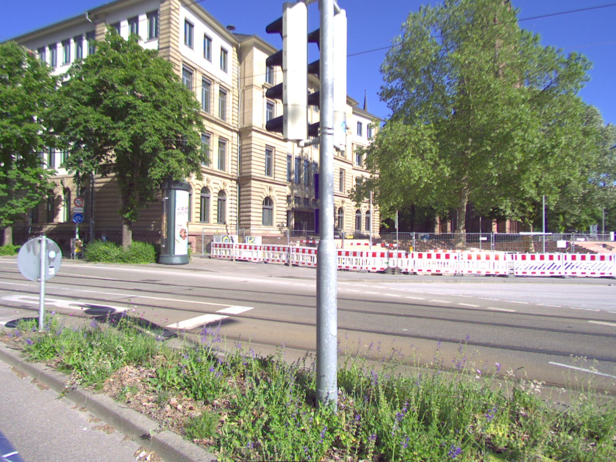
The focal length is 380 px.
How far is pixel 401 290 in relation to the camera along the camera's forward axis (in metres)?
12.3

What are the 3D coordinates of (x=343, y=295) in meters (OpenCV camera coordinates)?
(0.94, 1.67, 10.36)

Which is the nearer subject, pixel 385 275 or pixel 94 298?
pixel 94 298

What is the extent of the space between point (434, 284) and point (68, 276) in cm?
1383

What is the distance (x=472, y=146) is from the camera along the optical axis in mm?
29143

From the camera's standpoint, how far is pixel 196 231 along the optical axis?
3057cm

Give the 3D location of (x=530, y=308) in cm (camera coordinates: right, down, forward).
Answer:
(499, 169, 901)

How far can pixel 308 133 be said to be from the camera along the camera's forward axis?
2.97 metres

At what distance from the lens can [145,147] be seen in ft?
57.7

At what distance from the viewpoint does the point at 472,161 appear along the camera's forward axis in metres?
28.1

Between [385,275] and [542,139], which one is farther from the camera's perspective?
[542,139]

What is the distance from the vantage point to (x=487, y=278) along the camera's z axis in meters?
17.5

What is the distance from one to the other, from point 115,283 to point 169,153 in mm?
10066

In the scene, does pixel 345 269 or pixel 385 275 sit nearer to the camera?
pixel 385 275

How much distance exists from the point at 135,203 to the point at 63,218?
654 inches

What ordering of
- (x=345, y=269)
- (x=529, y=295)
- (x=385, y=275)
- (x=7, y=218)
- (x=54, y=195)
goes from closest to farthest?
(x=529, y=295)
(x=385, y=275)
(x=345, y=269)
(x=7, y=218)
(x=54, y=195)

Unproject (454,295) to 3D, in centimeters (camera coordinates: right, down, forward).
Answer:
(403, 174, 1090)

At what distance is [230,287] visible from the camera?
38.4ft

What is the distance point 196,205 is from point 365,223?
1245 inches

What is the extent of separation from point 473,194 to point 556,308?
72.4 feet

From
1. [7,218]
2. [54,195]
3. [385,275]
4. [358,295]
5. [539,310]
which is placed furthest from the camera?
[54,195]

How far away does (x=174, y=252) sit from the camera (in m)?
20.2

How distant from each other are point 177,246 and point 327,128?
18.9 meters
